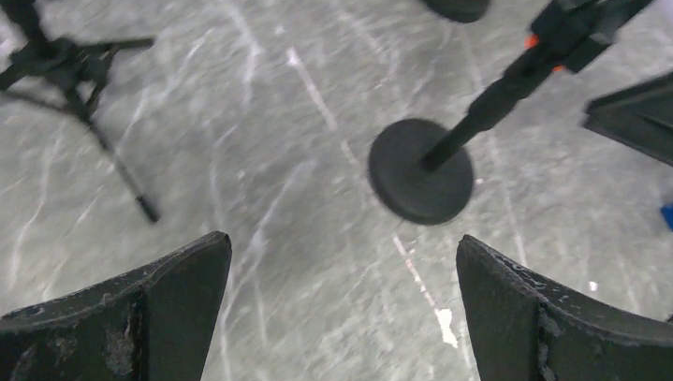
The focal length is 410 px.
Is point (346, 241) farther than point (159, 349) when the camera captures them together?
Yes

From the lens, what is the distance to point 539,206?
1.382ft

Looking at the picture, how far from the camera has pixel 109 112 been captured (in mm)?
350

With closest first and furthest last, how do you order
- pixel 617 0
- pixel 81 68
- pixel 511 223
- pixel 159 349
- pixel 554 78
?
pixel 159 349, pixel 617 0, pixel 81 68, pixel 511 223, pixel 554 78

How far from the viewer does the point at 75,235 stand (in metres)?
0.312

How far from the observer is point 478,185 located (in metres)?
0.412

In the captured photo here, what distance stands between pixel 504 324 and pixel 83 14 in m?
0.434

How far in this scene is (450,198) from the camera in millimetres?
381

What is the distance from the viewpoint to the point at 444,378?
336 millimetres

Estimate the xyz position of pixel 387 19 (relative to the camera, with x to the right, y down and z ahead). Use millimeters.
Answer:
(60, -197, 462)

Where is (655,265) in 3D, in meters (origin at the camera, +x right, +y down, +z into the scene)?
(0.360, 0.084, 0.431)

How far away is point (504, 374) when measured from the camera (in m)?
0.097

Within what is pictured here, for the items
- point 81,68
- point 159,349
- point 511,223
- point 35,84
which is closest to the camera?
point 159,349

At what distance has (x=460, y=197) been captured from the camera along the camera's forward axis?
386mm

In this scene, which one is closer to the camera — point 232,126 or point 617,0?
point 617,0

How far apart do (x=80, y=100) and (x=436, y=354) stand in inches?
13.15

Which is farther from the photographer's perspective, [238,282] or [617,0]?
[238,282]

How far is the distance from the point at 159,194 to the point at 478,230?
29.3 centimetres

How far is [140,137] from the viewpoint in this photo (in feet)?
1.146

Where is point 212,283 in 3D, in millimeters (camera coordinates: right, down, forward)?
(-40, 30, 134)

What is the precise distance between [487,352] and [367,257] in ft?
0.817

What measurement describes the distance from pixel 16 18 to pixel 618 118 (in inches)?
15.27

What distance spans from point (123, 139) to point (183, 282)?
0.913 feet
